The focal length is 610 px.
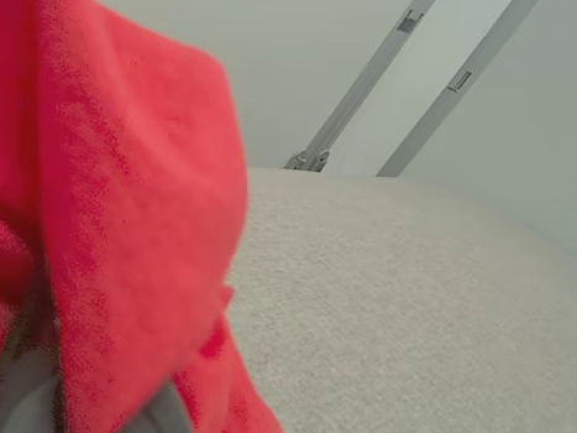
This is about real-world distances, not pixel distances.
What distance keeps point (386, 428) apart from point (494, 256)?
326mm

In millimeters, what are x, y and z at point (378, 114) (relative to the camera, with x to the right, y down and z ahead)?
(156, -189, 1238)

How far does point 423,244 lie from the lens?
0.498 meters

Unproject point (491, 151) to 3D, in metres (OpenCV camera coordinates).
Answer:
(0.257, -0.086, 0.932)

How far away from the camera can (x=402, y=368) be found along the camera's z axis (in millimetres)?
317

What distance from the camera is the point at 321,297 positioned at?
1.097 feet

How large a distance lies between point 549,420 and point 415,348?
0.079 m

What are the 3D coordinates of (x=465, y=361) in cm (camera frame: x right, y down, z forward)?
(9.0, 7.8, 36.3)

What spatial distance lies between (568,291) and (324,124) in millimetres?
693

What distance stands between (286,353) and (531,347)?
0.219 m

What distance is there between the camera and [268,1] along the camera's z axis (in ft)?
2.798

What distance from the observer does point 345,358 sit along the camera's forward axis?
11.68 inches

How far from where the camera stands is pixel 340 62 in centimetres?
110.7

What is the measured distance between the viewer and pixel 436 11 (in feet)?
3.848

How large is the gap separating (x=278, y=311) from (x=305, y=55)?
30.53 inches

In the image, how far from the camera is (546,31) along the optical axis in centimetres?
91.3

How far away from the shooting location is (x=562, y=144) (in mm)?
889
